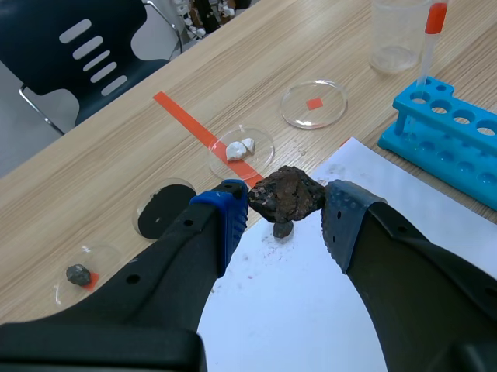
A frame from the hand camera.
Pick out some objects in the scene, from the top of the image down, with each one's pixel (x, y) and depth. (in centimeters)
- clear plastic cup: [398, 25], 38.8 cm
- test tube: [434, 25], 25.7 cm
- black chair: [82, 48], 97.9 cm
- clear petri dish: [319, 103], 43.7 cm
- orange tape strip: [314, 104], 43.9 cm
- blue test tube rack: [453, 139], 34.0 cm
- white stone: [249, 143], 41.2 cm
- white stone: [236, 150], 40.9 cm
- clear petri dish: [254, 164], 40.5 cm
- orange tape strip: [241, 168], 40.7 cm
- small dark stone: [288, 194], 14.2 cm
- small dark stone: [280, 230], 33.0 cm
- clear petri dish: [102, 260], 38.0 cm
- small dark stone: [78, 274], 35.4 cm
- orange tape strip: [94, 277], 36.8 cm
- white paper sheet: [286, 305], 30.0 cm

